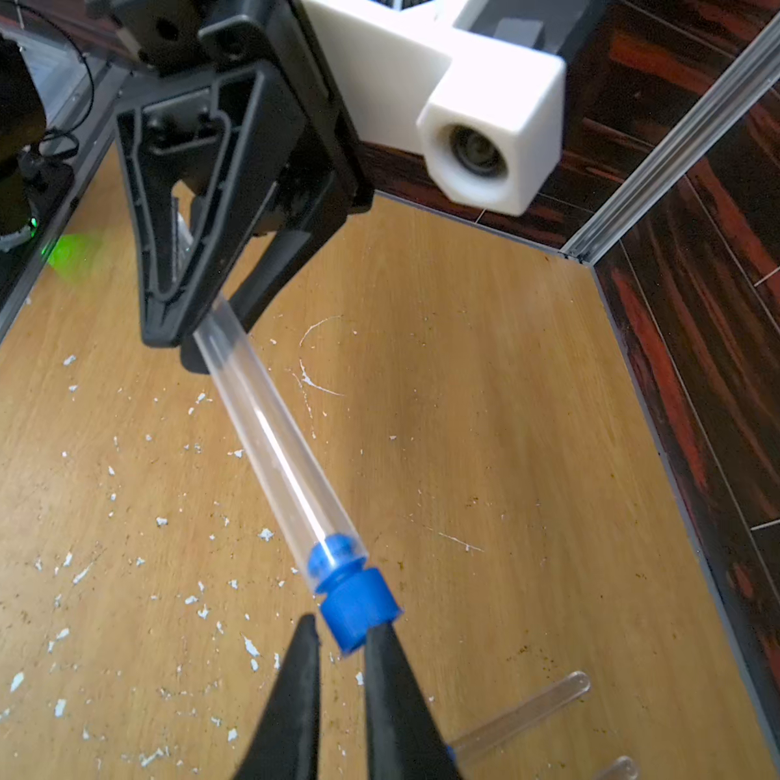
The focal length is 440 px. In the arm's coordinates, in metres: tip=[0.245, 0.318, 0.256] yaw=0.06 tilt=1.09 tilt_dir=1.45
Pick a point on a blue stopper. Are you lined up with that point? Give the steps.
Blue stopper: at (359, 605)
Going straight down, the gripper lands at: (329, 637)
Offset right in the image ~ 0.005 m
Offset up in the image ~ 0.006 m
Image right, in the arm's axes = (cos(yaw), sin(yaw)) = (cos(0.06), sin(0.06)) = (0.998, 0.060)
Image up, in the arm's axes = (-sin(yaw), cos(yaw)) = (-0.060, 0.998)
Move = offset right * image right + offset up * image up = 0.005 * (0.998, 0.060) + 0.006 * (-0.060, 0.998) = (0.005, 0.006) m
Target = tip + move = (0.245, 0.318) + (0.005, 0.006) = (0.250, 0.324) m
Length of the move = sqrt(0.005**2 + 0.006**2) = 0.008 m
Lined up (within 0.02 m)? 0.008 < 0.02, so yes
